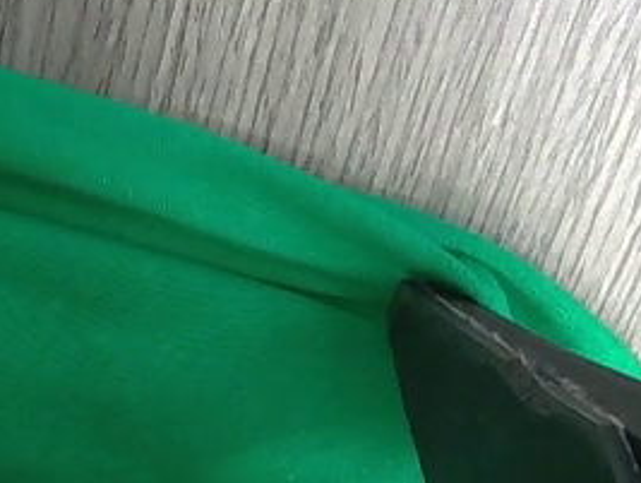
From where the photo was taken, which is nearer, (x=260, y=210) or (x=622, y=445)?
(x=622, y=445)

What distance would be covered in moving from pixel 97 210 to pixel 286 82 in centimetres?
3.4

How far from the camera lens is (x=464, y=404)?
129 millimetres

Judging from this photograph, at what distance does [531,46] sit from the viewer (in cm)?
14.2

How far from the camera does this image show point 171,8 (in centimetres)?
13.3

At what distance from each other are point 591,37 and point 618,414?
0.065 metres

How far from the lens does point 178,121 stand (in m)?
0.133

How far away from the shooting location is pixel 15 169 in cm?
12.8

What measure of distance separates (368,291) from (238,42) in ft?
0.139

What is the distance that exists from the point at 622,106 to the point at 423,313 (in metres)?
0.043

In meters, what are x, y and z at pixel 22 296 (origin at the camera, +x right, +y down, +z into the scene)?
(-0.043, 0.008, 0.133)

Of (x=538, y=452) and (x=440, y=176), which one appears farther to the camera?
(x=440, y=176)

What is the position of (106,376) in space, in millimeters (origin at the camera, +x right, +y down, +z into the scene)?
(-32, 20, 141)

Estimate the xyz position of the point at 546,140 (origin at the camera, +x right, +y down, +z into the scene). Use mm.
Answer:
(33, -15, 148)

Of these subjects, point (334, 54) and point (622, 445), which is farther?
point (334, 54)

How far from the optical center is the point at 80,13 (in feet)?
0.432

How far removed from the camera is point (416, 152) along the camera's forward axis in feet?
0.481

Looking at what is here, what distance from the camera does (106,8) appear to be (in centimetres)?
13.2

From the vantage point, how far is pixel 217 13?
13.4 cm

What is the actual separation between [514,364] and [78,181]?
2.44 inches
